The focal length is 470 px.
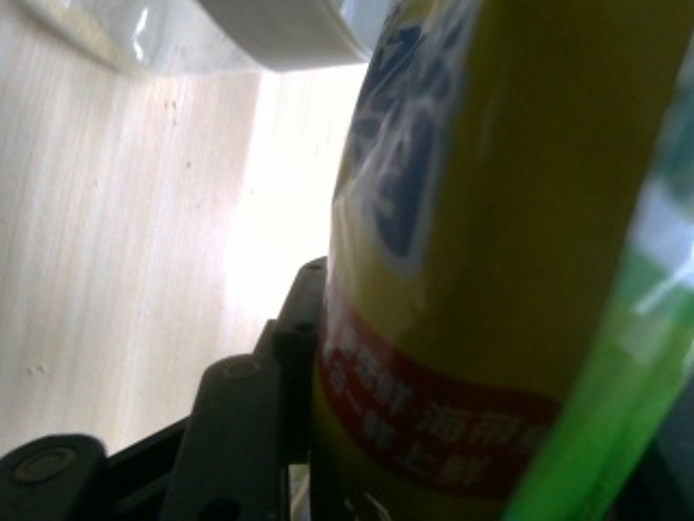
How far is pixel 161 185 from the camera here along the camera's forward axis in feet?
0.681

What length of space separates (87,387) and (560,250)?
0.623 ft

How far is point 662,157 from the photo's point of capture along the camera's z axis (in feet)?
0.139

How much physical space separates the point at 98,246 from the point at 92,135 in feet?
0.134

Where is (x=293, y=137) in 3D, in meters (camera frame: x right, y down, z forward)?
(-0.032, -0.076, 0.294)

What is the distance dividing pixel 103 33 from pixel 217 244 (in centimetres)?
10.2

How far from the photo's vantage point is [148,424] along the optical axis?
21.3 cm

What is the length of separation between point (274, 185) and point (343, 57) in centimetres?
14.7

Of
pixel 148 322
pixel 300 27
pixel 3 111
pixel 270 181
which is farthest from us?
pixel 270 181

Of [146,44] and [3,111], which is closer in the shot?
[3,111]

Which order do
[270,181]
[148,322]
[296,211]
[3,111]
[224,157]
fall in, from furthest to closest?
[296,211], [270,181], [224,157], [148,322], [3,111]

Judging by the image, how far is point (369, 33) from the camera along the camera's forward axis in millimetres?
147

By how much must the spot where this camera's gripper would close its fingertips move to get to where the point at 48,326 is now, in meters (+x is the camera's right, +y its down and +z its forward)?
(-0.120, 0.017, 0.059)

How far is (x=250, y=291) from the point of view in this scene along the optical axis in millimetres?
268

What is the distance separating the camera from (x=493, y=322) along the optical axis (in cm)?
5.0

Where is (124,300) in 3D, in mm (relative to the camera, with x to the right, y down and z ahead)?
(-90, 16, 196)

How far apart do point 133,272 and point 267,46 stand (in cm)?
11.1

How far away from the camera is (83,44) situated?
172 mm

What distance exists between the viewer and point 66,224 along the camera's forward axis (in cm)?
17.2

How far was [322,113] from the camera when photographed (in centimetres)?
32.2

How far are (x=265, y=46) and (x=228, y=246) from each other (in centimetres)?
12.9

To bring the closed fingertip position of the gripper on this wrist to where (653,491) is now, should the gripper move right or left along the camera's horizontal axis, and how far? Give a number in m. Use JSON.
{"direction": "right", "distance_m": 0.022}

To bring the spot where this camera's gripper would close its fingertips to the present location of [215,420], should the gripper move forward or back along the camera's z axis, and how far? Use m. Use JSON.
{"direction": "back", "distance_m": 0.046}

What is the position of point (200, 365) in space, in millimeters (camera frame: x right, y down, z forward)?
(-72, 52, 239)

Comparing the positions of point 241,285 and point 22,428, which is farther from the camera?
point 241,285

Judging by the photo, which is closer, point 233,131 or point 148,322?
point 148,322

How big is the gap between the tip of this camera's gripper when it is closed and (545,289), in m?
0.064
